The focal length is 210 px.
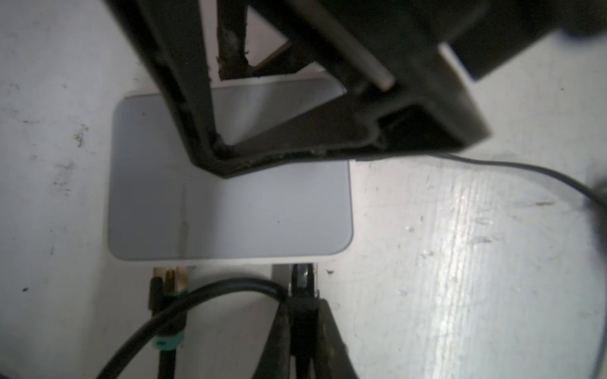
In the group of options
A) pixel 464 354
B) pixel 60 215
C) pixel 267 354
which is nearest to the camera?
pixel 267 354

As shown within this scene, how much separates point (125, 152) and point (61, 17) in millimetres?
105

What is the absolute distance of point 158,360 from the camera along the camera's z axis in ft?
0.335

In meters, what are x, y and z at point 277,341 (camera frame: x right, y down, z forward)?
(-0.008, 0.047, 0.068)

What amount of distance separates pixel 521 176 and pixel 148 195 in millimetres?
160

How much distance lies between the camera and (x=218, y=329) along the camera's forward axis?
0.330ft

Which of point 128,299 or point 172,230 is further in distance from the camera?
point 128,299

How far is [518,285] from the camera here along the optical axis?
0.300 ft

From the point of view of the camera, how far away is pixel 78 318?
0.107 meters

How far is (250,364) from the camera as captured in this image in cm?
9.8

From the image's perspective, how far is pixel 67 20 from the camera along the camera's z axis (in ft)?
0.395

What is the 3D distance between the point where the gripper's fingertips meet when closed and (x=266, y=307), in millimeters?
17

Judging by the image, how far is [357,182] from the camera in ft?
0.328

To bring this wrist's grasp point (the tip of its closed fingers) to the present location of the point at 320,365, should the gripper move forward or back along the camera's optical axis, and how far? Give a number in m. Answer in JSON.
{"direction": "back", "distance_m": 0.025}

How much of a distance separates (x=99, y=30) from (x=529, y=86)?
22.1cm

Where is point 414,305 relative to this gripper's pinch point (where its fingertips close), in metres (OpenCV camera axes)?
(0.050, -0.001, 0.000)

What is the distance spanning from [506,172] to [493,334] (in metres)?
0.066

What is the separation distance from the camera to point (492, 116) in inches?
3.82

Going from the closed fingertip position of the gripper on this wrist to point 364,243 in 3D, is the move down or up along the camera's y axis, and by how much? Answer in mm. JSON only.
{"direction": "up", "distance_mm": 26}

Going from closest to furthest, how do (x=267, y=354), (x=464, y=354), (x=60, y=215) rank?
(x=267, y=354) → (x=464, y=354) → (x=60, y=215)

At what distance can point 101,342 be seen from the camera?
105 mm

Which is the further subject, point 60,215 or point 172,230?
point 60,215

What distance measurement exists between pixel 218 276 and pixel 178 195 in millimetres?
42

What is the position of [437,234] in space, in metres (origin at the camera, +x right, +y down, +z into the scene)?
(0.060, 0.021, 0.096)

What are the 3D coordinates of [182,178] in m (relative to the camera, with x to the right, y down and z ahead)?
(-0.048, -0.003, 0.085)

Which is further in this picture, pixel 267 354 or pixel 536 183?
pixel 536 183

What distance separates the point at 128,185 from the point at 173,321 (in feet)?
0.193
